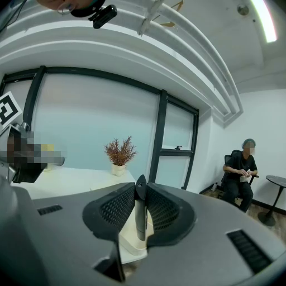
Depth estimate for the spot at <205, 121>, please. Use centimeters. approx. 134.3 centimeters
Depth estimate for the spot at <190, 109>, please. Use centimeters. approx. 136.4 centimeters
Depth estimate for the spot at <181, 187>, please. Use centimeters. approx. 158.4 centimeters
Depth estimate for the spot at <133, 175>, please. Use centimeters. approx. 112.0 centimeters
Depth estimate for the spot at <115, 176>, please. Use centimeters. approx. 55.9 centimeters
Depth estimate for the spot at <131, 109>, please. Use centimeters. approx. 102.7 centimeters
